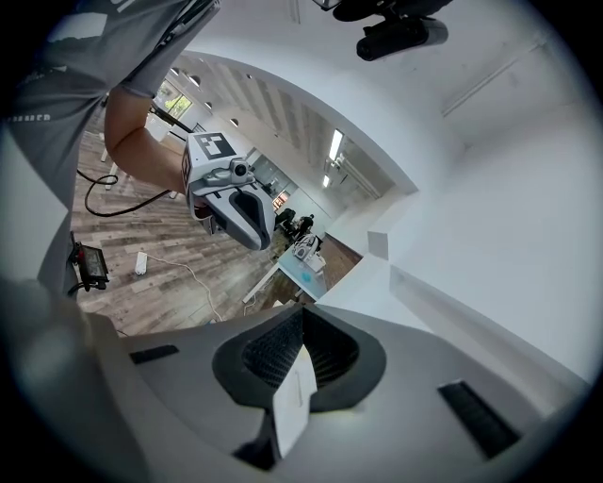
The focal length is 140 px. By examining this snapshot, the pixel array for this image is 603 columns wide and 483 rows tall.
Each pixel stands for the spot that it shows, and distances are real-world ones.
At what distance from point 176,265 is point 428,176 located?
273.7cm

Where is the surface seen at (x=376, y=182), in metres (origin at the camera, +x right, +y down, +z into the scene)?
(1.635, -1.299, 2.963)

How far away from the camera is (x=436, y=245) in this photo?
0.703 m

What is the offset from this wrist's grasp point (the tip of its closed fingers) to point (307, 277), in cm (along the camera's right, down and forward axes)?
(3.9, 48.1, 181.0)

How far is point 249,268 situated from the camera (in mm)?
2498

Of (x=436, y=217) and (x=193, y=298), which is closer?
(x=436, y=217)

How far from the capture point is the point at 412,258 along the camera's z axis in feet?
2.753

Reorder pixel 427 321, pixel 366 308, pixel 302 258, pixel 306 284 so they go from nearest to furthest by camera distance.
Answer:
pixel 427 321, pixel 366 308, pixel 306 284, pixel 302 258

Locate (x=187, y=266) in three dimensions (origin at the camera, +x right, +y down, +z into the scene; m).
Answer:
(-1.425, 0.335, 1.432)

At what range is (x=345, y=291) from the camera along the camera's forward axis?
49.59 inches

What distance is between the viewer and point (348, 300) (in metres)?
1.155

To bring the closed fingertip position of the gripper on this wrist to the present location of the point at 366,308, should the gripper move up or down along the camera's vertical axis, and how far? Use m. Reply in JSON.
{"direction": "down", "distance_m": 0.513}

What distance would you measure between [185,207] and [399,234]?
319.4 cm

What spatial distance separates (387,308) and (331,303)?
0.538 m

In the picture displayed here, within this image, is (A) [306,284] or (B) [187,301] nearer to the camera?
(B) [187,301]

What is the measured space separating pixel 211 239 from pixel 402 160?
283.2cm

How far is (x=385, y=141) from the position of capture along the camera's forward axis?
1008mm

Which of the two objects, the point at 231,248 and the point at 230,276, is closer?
the point at 230,276

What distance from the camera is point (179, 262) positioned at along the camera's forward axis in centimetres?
135.8

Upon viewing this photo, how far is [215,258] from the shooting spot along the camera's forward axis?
1.953 metres

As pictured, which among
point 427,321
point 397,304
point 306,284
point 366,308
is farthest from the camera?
point 306,284

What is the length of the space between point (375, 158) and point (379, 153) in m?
0.113

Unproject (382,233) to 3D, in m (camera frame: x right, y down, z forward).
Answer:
(0.623, -0.045, 1.077)

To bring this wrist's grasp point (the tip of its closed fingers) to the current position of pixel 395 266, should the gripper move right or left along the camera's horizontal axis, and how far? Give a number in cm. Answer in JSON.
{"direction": "right", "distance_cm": 66.5}

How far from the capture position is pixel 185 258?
1.464m

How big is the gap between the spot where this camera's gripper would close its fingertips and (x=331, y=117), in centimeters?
167.1

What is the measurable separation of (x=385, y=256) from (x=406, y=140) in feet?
3.549
